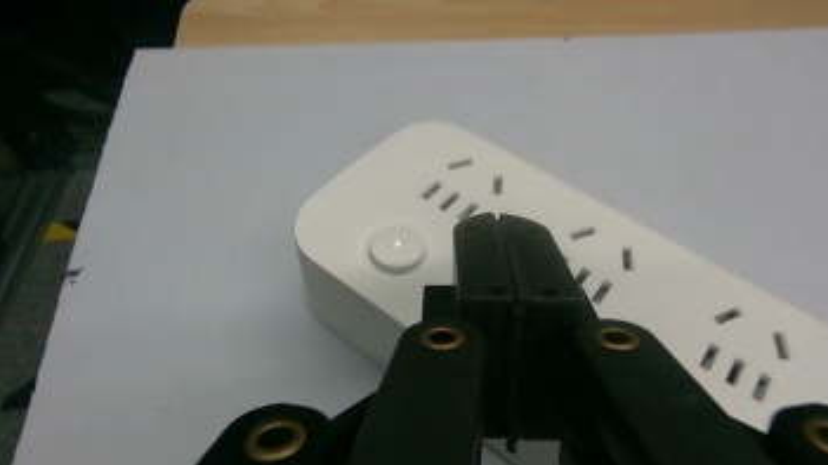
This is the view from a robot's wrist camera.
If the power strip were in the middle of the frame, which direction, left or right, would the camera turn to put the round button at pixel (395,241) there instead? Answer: left
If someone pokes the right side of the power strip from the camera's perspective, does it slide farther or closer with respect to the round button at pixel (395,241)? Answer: closer
